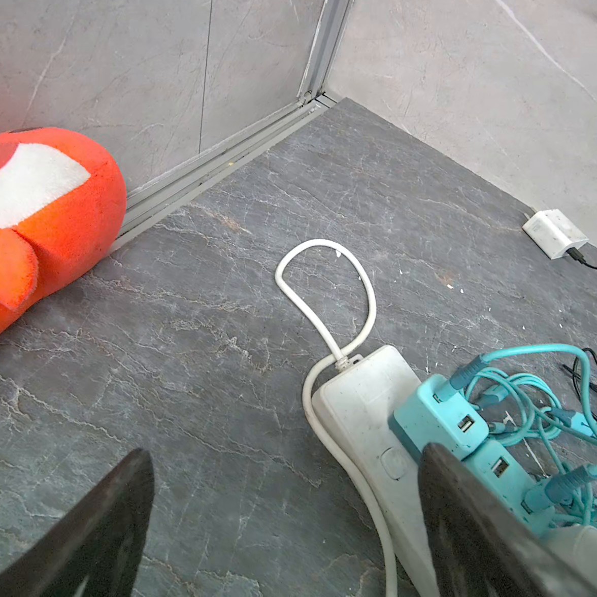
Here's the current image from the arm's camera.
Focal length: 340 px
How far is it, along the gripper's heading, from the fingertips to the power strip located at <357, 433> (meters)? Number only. 0.084
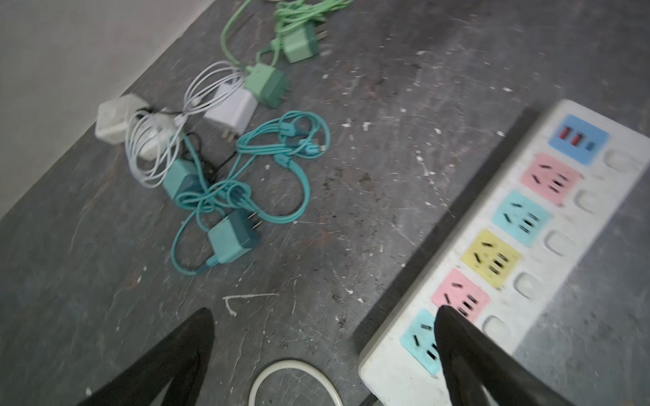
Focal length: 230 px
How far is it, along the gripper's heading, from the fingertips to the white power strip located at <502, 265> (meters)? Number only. 0.080
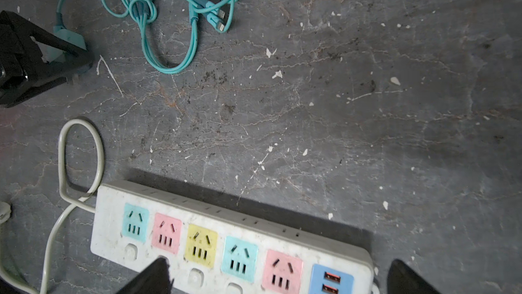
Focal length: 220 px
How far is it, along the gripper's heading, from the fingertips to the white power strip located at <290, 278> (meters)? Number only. 0.060
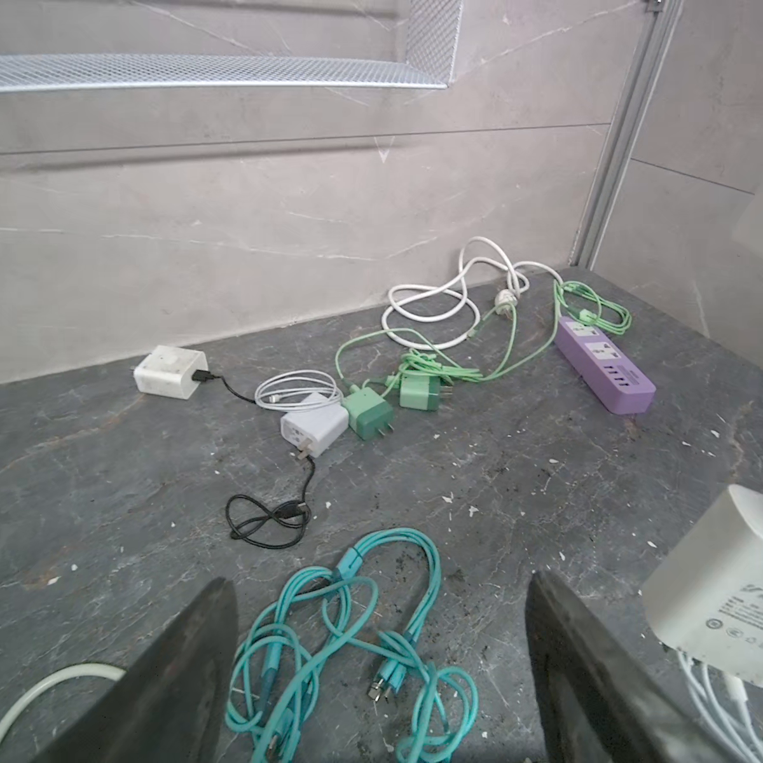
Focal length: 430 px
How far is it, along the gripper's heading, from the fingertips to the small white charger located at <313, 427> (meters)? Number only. 0.291
